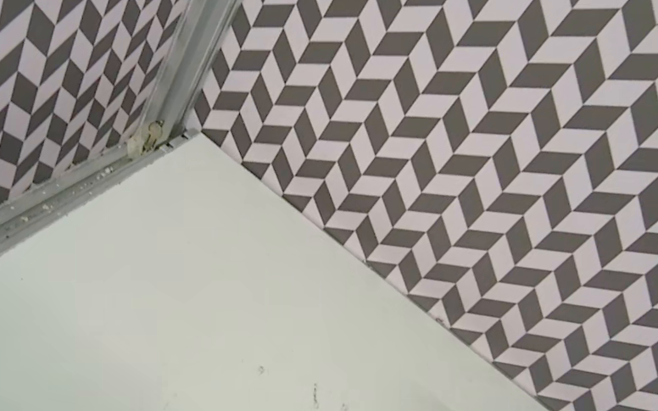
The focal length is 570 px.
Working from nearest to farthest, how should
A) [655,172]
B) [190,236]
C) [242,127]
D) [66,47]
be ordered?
1. [66,47]
2. [190,236]
3. [655,172]
4. [242,127]

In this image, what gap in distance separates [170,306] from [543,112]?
31.6 cm

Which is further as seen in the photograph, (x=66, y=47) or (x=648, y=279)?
(x=648, y=279)

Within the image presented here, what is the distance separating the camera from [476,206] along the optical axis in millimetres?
521

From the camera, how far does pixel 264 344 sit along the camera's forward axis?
37.9cm

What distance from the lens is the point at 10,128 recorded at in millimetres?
330

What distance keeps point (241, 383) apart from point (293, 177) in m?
0.240

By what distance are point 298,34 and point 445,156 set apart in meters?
0.155

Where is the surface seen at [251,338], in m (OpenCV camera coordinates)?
(-0.052, 0.085, 0.377)

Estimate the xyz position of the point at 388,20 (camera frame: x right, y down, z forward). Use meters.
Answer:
(0.041, -0.133, 0.493)

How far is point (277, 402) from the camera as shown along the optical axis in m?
0.348

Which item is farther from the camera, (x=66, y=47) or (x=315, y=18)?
(x=315, y=18)

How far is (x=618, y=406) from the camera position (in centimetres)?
55.1

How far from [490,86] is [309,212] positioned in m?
0.175

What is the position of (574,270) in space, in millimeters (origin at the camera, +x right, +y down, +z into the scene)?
(193, 53, 523)

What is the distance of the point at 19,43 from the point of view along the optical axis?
11.81 inches

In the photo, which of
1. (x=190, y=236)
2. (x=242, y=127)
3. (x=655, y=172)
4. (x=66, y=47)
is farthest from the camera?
(x=242, y=127)

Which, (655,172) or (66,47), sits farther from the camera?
(655,172)

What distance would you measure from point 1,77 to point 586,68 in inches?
15.78

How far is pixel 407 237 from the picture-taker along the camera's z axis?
54.0cm

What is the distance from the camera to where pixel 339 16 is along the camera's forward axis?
499 mm

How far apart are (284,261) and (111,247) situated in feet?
0.511

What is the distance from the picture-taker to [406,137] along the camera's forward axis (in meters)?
0.515
